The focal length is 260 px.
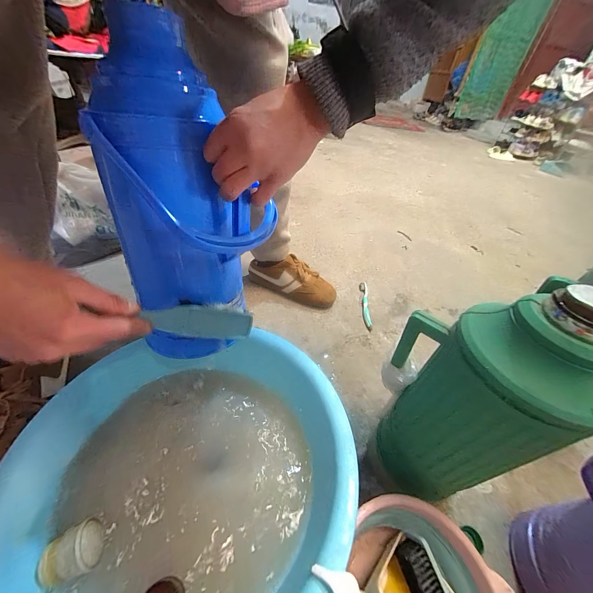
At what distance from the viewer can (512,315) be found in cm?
22.3

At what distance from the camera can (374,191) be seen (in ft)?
4.79

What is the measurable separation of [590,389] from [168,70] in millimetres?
444

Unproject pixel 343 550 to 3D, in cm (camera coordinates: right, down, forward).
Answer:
(4.4, 24.2, 24.6)

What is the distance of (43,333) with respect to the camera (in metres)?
0.19

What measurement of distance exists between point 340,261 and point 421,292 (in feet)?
0.88

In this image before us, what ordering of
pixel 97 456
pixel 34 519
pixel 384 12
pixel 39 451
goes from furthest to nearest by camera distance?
1. pixel 97 456
2. pixel 39 451
3. pixel 34 519
4. pixel 384 12

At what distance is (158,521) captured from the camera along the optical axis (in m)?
0.30

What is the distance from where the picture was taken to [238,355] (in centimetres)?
43.8

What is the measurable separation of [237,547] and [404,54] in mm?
509

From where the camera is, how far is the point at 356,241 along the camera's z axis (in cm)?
100.0

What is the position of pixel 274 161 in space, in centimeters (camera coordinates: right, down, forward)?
(-2.1, -12.8, 24.6)

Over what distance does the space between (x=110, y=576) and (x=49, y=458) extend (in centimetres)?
13.9

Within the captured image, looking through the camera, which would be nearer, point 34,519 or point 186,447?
point 34,519

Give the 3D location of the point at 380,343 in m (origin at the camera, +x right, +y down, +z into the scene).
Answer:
(0.197, 0.110, 0.607)

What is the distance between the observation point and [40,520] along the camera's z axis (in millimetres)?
264

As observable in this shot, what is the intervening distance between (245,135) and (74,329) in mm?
208

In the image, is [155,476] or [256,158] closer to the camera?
[256,158]

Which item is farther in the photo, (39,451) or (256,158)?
(39,451)

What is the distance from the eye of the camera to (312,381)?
1.246ft

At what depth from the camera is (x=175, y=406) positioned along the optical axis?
0.39m

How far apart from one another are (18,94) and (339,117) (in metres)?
0.37

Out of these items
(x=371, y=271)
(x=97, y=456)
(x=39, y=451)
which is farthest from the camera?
(x=371, y=271)
